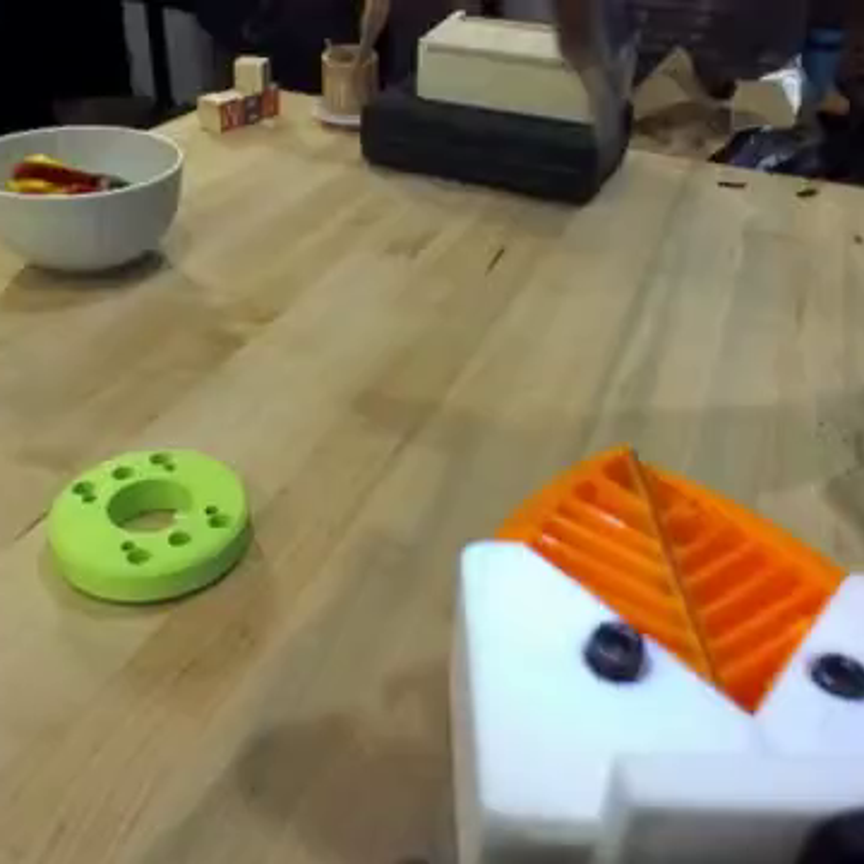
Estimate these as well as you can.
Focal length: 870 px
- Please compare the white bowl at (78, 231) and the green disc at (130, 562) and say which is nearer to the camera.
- the green disc
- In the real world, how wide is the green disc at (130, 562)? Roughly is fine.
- 9 centimetres
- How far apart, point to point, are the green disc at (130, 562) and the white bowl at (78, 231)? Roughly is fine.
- 30 centimetres
